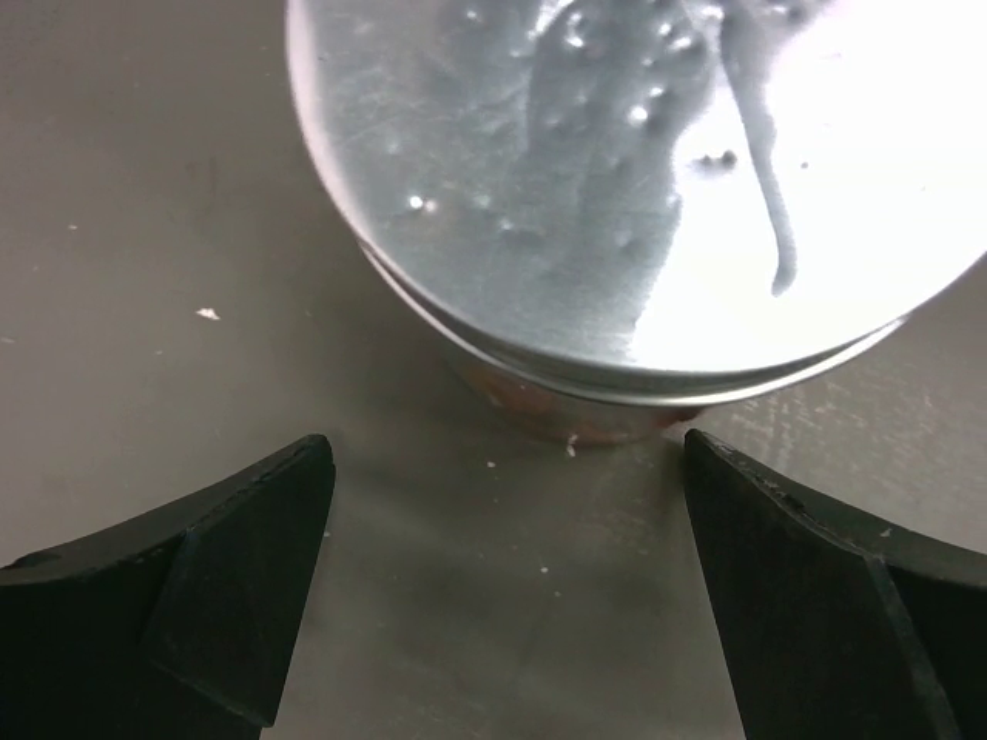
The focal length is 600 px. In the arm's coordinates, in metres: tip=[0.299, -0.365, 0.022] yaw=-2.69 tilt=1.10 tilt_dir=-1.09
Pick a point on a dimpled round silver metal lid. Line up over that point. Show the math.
Dimpled round silver metal lid: at (639, 185)
Spot straight below the gripper: (506, 450)
Gap right in the picture ≈ 0.022 m
Gap up in the picture ≈ 0.017 m
Picture right, in the arm's axes = (cos(yaw), sin(yaw)) = (cos(-2.69), sin(-2.69)) = (-0.900, -0.436)
Picture up, in the arm's axes = (-sin(yaw), cos(yaw)) = (0.436, -0.900)
Move = gap right × picture right + gap up × picture up = 0.022 × (-0.900, -0.436) + 0.017 × (0.436, -0.900) = (-0.012, -0.025) m
Goal = tip + move = (0.299, -0.365) + (-0.012, -0.025) = (0.287, -0.390) m
Distance to move = √((-0.012)² + (-0.025)²) = 0.028 m
Lined up to begin with (within 0.02 m)? 0.028 ≥ 0.02, so no
